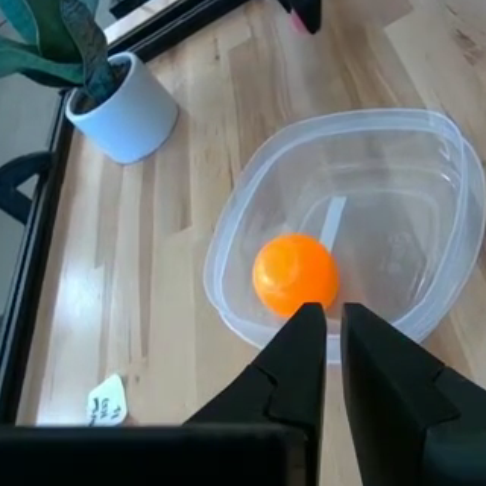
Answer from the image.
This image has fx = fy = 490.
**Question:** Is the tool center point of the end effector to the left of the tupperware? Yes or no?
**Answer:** Yes.

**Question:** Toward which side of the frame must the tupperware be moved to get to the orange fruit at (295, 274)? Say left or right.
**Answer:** left

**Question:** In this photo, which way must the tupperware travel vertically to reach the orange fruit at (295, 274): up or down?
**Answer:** down

